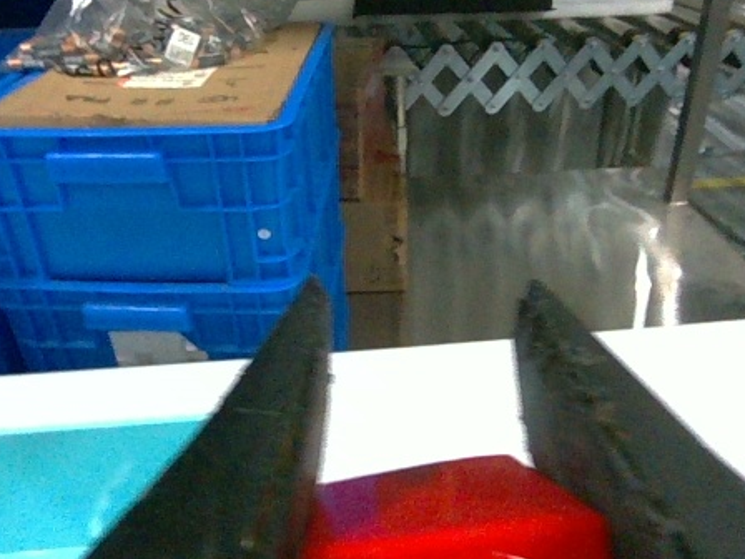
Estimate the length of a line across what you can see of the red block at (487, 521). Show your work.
Real span ≈ 3.0 cm
Edges: (313, 521), (604, 521)
Span in the image = 604 − 313 = 291 px
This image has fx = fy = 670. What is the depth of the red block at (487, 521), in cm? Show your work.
Depth = focal length × real span / span in the image = 670 × 3.0 / 291 = 6.9 cm
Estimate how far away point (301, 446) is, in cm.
7.2
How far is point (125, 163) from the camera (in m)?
0.564
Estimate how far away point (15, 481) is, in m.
0.407
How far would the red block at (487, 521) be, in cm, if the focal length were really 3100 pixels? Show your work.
Depth = focal length × real span / span in the image = 3100 × 3.0 / 291 = 32.0 cm
